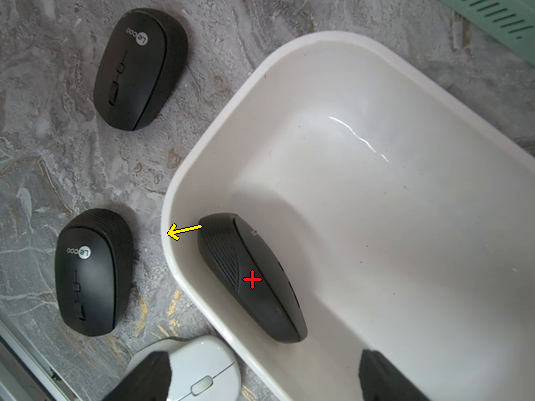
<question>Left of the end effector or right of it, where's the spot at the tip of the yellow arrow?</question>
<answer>The answer is left.</answer>
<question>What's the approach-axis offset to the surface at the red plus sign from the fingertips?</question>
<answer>5.2 cm.</answer>
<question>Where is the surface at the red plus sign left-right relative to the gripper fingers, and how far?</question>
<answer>I'd say 0.9 cm to the left.</answer>
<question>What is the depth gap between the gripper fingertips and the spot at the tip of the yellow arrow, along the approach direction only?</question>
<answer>Estimated 6.6 cm.</answer>
